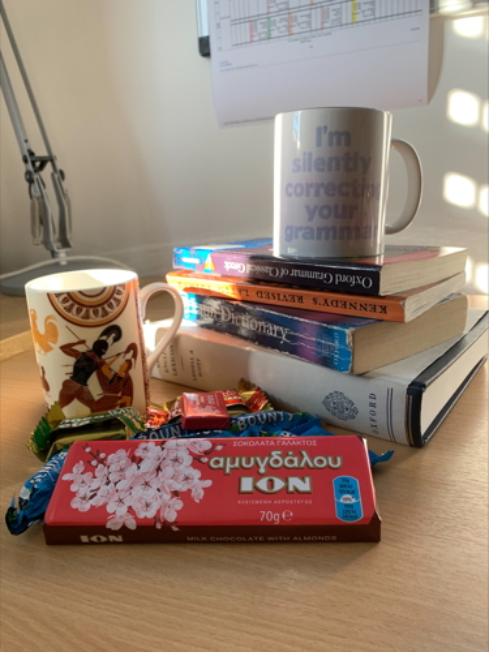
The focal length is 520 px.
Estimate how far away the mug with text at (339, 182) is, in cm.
44.7
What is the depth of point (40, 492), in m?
0.317
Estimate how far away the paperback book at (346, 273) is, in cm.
44.9
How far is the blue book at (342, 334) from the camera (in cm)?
43.8
